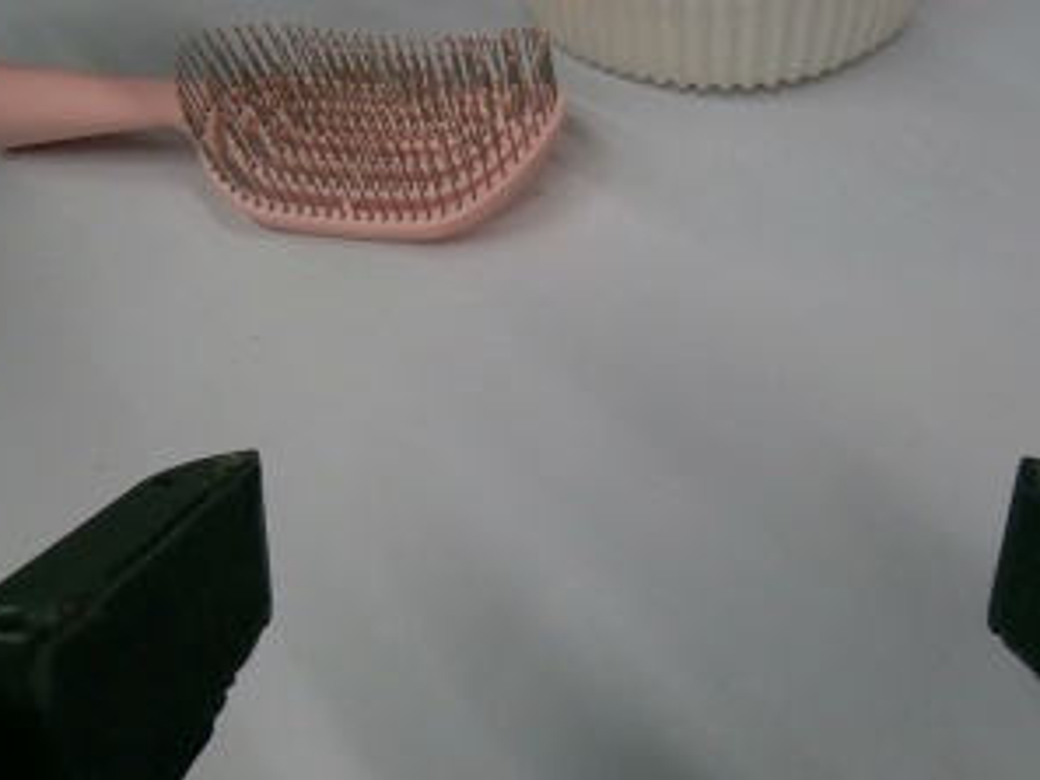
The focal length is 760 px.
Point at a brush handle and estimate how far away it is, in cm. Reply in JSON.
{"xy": [15, 103], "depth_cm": 25.7}
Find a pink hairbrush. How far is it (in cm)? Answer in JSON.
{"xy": [369, 138], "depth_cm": 23.2}
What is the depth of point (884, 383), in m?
0.173
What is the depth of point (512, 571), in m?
0.159
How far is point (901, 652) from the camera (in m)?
0.139
